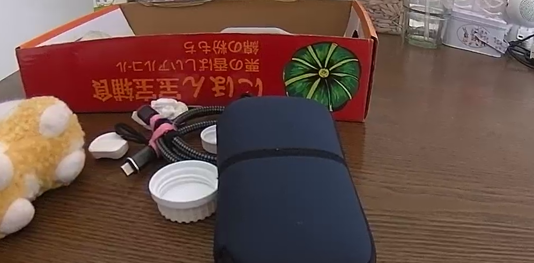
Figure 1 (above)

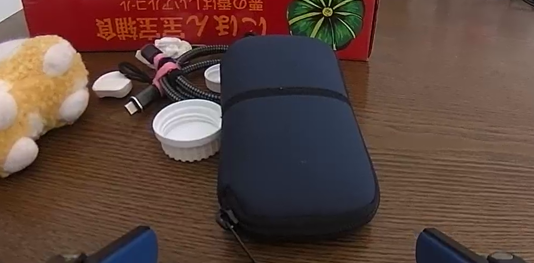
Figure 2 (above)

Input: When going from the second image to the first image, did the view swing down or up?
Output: up
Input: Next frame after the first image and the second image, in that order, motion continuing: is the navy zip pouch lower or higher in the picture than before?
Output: higher
